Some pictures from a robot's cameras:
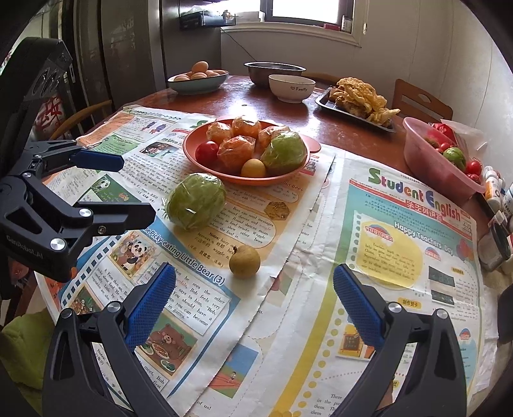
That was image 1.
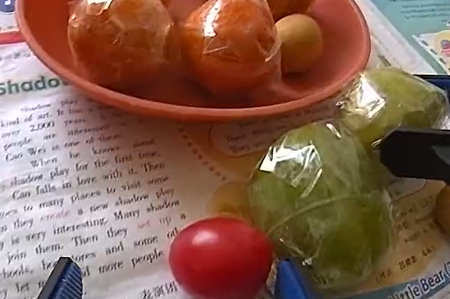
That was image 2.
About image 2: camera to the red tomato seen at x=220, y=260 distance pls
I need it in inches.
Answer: 4.6 inches
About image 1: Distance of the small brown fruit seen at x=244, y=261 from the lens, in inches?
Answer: 5.3 inches
